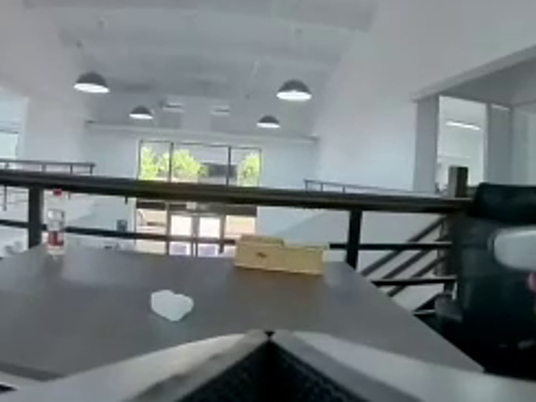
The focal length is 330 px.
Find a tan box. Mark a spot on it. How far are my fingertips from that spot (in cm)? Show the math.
Where the fingertips would meet: pixel (285, 321), depth ≈ 11.0 cm
Tan box: pixel (277, 251), depth ≈ 112.7 cm
Ahead = object depth - fingertip depth = 112.7 - 11.0 = 101.7 cm
Right of the fingertips ≈ 4.5 cm
Down from the fingertips ≈ 23.2 cm
Total distance = √(ahead² + right² + down²) = √(101.7² + 4.5² + 23.2²) = 104.4 cm
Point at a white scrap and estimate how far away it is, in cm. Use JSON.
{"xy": [170, 306], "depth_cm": 68.8}
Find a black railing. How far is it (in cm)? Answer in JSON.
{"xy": [220, 194], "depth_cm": 136.7}
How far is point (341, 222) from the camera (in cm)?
292.9
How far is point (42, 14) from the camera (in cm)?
482.4
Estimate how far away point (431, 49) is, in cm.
339.6
